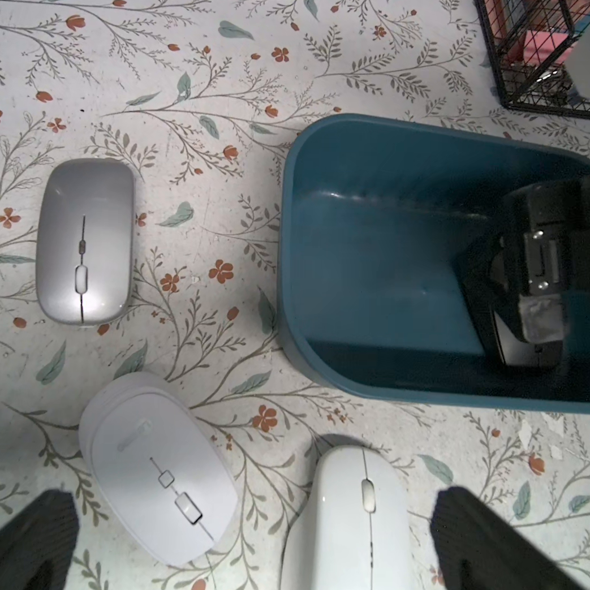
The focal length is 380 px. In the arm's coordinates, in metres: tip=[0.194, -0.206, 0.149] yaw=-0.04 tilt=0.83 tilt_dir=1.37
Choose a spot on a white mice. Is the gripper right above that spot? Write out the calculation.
White mice: at (157, 469)
Where the gripper would land: (212, 470)
Gap right in the picture: about -0.028 m
Gap up in the picture: about 0.002 m
Picture right, in the arm's axes = (cos(yaw), sin(yaw)) = (cos(-0.04), sin(-0.04)) = (0.999, -0.040)
Picture up, in the arm's axes = (-sin(yaw), cos(yaw)) = (0.040, 0.999)
Move = gap right * picture right + gap up * picture up = -0.028 * (0.999, -0.040) + 0.002 * (0.040, 0.999) = (-0.028, 0.003) m
Goal = tip + move = (0.194, -0.206) + (-0.028, 0.003) = (0.166, -0.203) m
Distance to move = sqrt((-0.028)^2 + 0.003^2) = 0.028 m
Lined up (within 0.02 m)? 0.028 >= 0.02, so no
